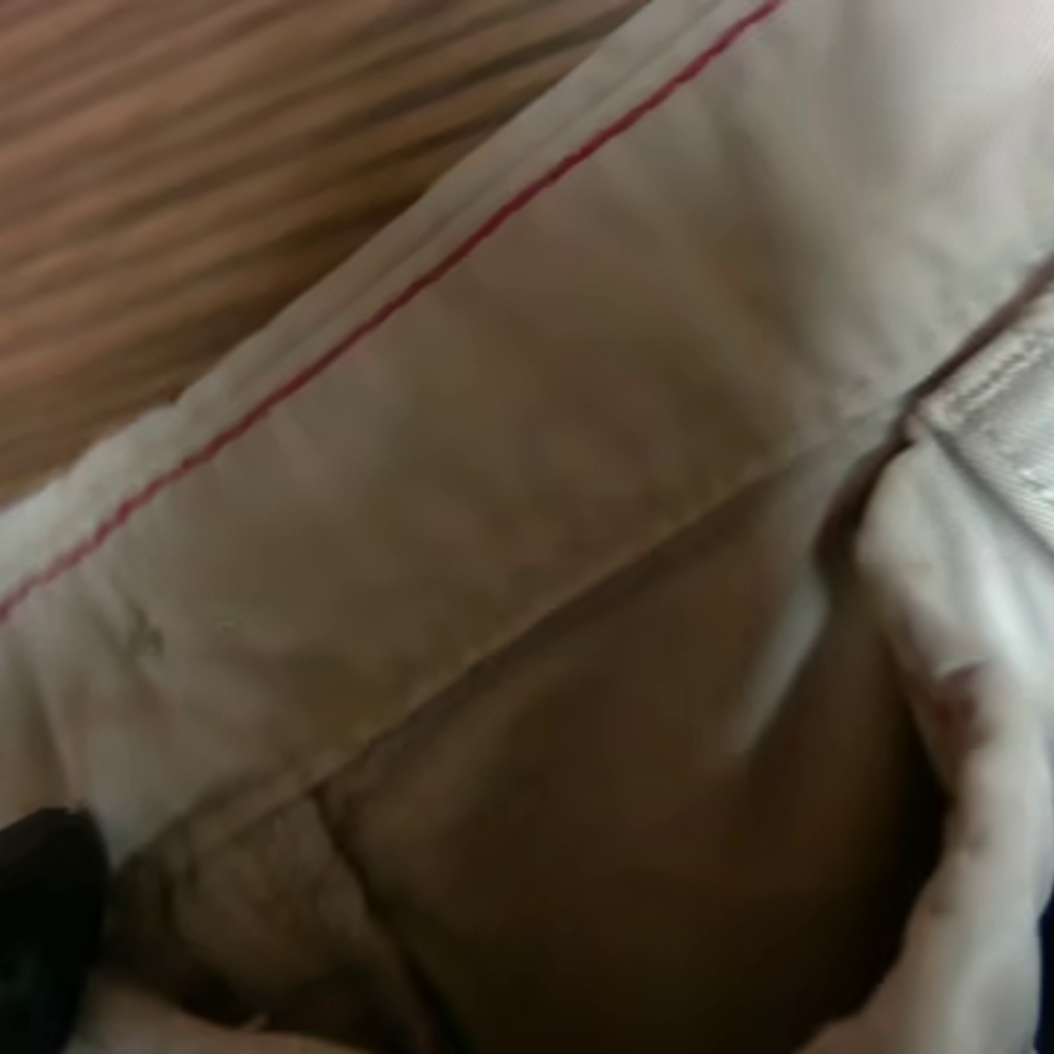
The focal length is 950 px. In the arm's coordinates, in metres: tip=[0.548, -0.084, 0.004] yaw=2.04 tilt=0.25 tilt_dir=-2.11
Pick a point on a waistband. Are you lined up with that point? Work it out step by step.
Waistband: pixel (496, 382)
Going straight down, the gripper lands at: (556, 842)
Offset right in the image ≈ -0.007 m
Offset up in the image ≈ 0.047 m
Image right, in the arm's axes = (cos(yaw), sin(yaw)) = (cos(2.04), sin(2.04)) = (-0.452, 0.892)
Image up, in the arm's axes = (-sin(yaw), cos(yaw)) = (-0.892, -0.452)
Move = offset right × image right + offset up × image up = -0.007 × (-0.452, 0.892) + 0.047 × (-0.892, -0.452) = (-0.039, -0.027) m
New position = tip + move = (0.548, -0.084) + (-0.039, -0.027) = (0.509, -0.111) m
Length of the move = √((-0.039)² + (-0.027)²) = 0.047 m
Lined up (within 0.02 m)? 0.047 ≥ 0.02, so no
